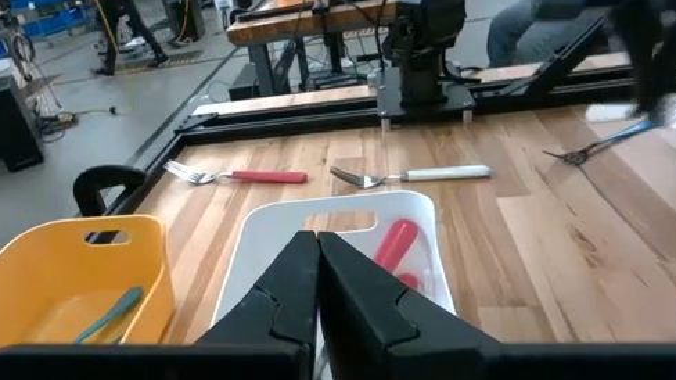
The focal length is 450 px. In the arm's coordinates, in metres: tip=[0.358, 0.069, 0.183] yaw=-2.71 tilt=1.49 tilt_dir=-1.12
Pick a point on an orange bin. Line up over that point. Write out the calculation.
Orange bin: at (51, 282)
Where the gripper would land: below the picture
Gap right in the picture: about -0.250 m
Gap up in the picture: about 0.234 m
Picture right, in the arm's axes = (cos(yaw), sin(yaw)) = (cos(-2.71), sin(-2.71)) = (-0.908, -0.418)
Picture up, in the arm's axes = (-sin(yaw), cos(yaw)) = (0.418, -0.908)
Move = gap right * picture right + gap up * picture up = -0.250 * (-0.908, -0.418) + 0.234 * (0.418, -0.908) = (0.325, -0.108) m
New position = tip + move = (0.358, 0.069) + (0.325, -0.108) = (0.683, -0.039) m
Length of the move = sqrt(0.325^2 + (-0.108)^2) = 0.342 m
Lined up to begin with (within 0.02 m)? 0.342 >= 0.02, so no
